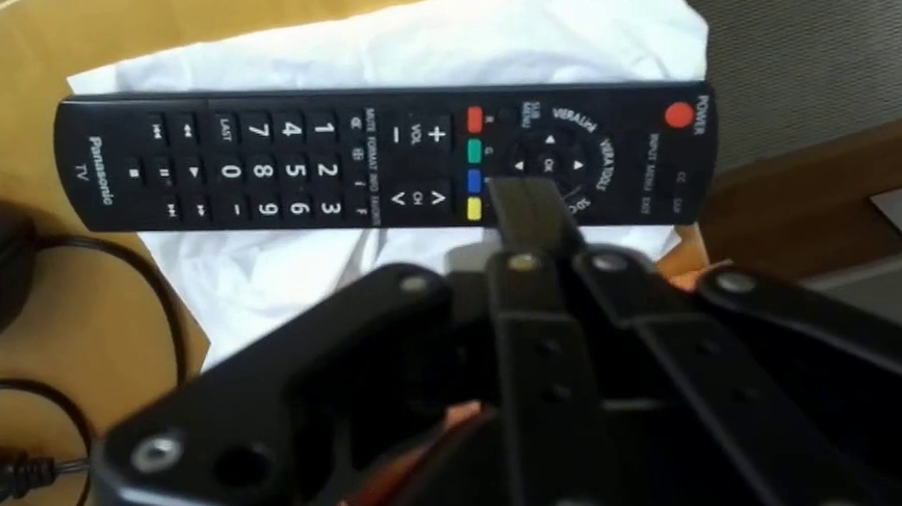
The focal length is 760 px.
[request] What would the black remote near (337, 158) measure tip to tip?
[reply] 0.213 m
